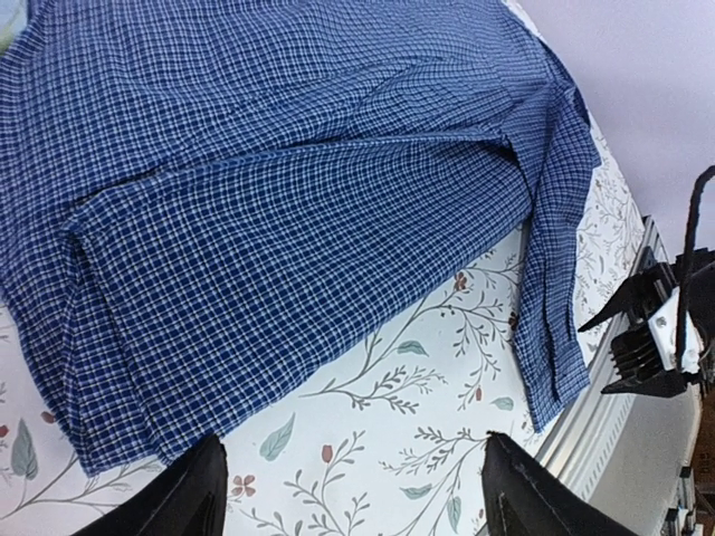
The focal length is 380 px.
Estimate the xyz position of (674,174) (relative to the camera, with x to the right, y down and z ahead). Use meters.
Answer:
(0.606, -0.167, 0.532)

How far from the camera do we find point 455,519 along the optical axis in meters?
0.241

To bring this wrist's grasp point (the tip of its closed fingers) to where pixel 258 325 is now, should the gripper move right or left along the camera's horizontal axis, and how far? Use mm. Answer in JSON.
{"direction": "left", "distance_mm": 50}

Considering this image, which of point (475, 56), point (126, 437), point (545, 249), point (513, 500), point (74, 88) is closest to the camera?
point (513, 500)

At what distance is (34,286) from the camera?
5.78 inches

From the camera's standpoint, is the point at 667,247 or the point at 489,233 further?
the point at 667,247

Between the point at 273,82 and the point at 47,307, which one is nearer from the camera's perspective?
the point at 47,307

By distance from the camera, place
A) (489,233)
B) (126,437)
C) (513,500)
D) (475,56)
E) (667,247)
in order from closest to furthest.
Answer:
(513,500), (126,437), (489,233), (475,56), (667,247)

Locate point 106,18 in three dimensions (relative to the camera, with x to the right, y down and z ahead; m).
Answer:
(-0.176, -0.174, 0.192)

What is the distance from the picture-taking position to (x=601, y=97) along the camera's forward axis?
55.2cm

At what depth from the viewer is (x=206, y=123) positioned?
0.210 m

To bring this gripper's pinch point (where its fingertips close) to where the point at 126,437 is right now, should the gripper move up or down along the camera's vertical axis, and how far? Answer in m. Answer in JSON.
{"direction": "down", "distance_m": 0.027}

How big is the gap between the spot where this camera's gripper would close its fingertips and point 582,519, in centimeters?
6.0

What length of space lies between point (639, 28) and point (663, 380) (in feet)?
1.955

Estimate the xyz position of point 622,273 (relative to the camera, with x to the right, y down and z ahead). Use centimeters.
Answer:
(39.6, 1.5, 46.6)

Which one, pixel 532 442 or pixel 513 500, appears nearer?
pixel 513 500

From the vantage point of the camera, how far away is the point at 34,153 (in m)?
0.159

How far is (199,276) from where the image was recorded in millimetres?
183

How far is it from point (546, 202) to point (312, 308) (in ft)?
0.869

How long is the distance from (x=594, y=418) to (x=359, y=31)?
18.63 inches

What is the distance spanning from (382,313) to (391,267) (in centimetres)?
3.2

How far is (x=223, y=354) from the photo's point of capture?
0.178 meters

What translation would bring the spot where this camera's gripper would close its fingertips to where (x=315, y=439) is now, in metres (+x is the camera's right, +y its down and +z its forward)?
(-0.023, 0.053, 0.116)

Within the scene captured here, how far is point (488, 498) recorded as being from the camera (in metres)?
0.086

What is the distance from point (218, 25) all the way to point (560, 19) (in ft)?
2.048

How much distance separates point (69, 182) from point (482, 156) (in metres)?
0.320

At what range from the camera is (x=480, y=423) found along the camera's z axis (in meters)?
0.272
